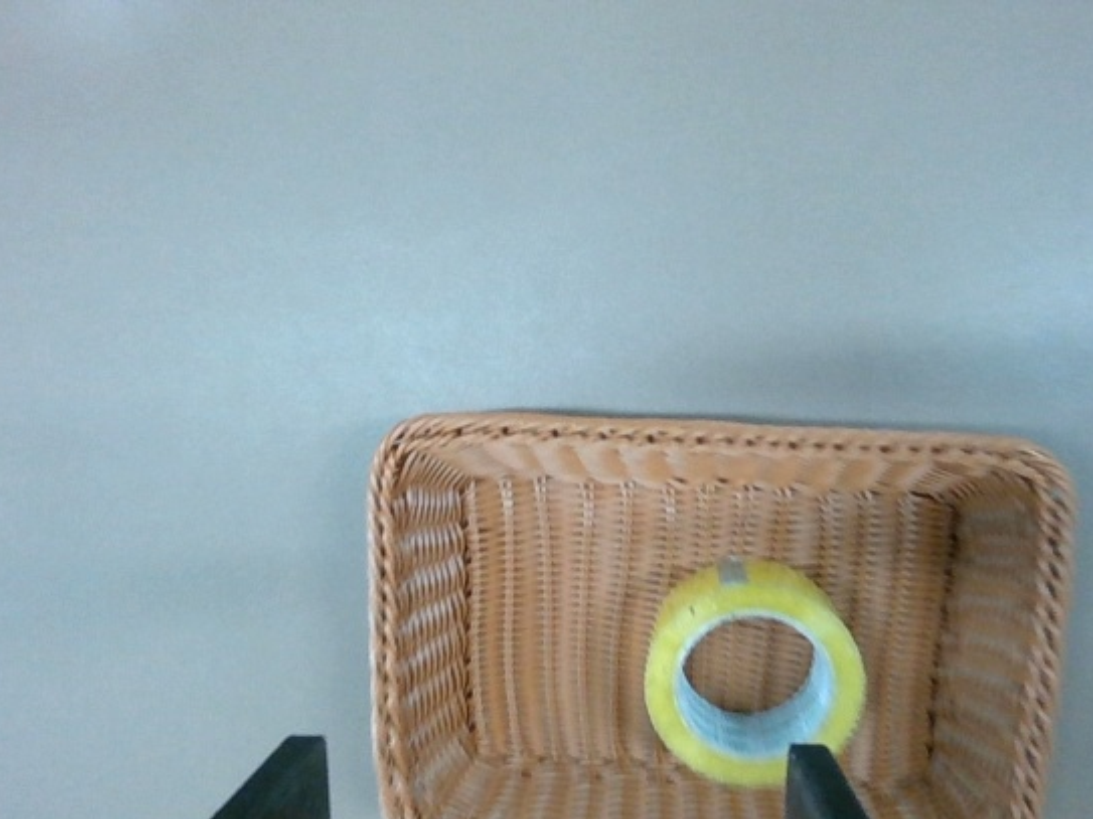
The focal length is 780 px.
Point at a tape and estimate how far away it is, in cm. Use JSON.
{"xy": [729, 745], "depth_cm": 41.8}
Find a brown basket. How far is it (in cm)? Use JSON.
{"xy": [532, 538], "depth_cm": 45.0}
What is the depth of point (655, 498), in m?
0.441
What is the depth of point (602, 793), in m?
0.453
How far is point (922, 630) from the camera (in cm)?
44.0
